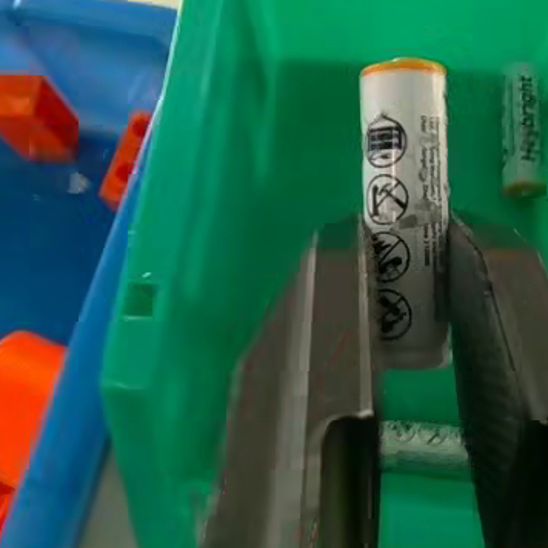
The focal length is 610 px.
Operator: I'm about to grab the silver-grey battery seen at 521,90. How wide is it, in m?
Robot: The real width of the silver-grey battery seen at 521,90 is roughly 0.013m.
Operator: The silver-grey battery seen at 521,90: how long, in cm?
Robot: Taking its longest dimension, the silver-grey battery seen at 521,90 measures about 4.8cm.
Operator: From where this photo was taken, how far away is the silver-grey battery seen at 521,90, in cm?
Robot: The silver-grey battery seen at 521,90 is at a depth of 21.3cm.
